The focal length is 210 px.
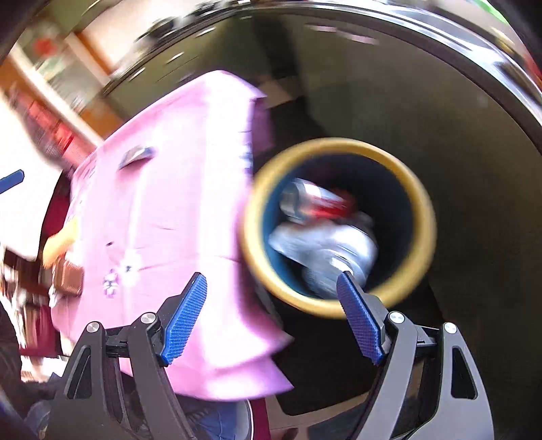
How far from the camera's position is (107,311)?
0.216 m

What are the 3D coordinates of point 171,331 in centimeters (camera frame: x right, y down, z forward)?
(-3.8, 4.2, 6.6)

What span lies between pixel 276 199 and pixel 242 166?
0.096m

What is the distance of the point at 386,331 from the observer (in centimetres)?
6.5

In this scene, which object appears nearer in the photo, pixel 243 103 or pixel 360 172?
pixel 360 172

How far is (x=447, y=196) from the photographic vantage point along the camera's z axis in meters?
0.363

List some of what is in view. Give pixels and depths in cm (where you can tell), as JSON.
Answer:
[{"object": "clear plastic bottle", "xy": [332, 243]}, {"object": "red cola can", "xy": [318, 203], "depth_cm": 27.7}]

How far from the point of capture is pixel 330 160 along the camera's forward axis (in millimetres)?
291

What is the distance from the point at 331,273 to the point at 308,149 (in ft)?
0.571

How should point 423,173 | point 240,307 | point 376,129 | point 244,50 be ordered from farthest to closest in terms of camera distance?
1. point 244,50
2. point 376,129
3. point 423,173
4. point 240,307

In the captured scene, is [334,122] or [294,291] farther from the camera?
[334,122]

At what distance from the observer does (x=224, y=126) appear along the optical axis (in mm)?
311

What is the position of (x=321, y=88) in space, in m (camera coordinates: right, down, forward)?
(0.229, -0.593, 0.762)

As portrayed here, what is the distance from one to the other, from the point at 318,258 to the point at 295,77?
1116mm

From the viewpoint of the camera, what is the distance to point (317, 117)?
3.370 feet

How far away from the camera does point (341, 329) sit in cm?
68.2

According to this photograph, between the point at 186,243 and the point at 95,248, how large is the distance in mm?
234

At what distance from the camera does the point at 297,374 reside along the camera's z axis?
0.650m
